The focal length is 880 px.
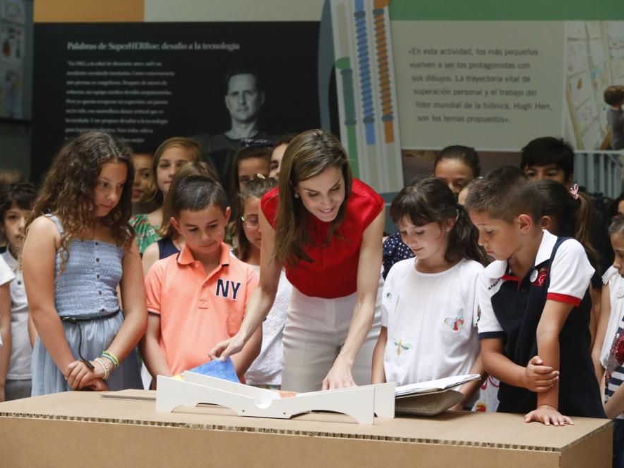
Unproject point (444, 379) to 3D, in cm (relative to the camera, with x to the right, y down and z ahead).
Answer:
(35, 38, 230)

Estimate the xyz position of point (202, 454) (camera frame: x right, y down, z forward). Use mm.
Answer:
(-268, 539, 2145)

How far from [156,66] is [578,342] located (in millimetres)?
3715

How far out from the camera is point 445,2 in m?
5.09

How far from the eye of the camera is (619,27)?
193 inches

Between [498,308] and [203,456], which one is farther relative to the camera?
[498,308]

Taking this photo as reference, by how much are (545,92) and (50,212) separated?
304cm

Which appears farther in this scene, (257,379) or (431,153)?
(431,153)

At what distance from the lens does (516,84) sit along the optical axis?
5.05 m

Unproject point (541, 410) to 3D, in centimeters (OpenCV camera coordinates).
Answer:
(59, 46, 227)

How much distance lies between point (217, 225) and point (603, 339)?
1.59 m

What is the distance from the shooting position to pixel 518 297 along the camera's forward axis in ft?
8.18

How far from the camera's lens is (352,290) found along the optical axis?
10.4 feet

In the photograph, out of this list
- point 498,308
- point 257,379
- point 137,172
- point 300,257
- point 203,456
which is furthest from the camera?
point 137,172

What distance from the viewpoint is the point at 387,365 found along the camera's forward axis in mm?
2958

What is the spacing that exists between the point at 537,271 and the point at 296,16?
324 centimetres

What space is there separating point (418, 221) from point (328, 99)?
2.42 m

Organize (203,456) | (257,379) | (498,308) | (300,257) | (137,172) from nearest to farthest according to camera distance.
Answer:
(203,456) < (498,308) < (300,257) < (257,379) < (137,172)

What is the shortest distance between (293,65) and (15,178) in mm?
1747

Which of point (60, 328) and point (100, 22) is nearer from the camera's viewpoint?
point (60, 328)

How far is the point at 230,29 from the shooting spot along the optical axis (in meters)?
5.37

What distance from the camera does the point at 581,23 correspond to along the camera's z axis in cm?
496

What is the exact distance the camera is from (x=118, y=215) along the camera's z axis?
3.19 m
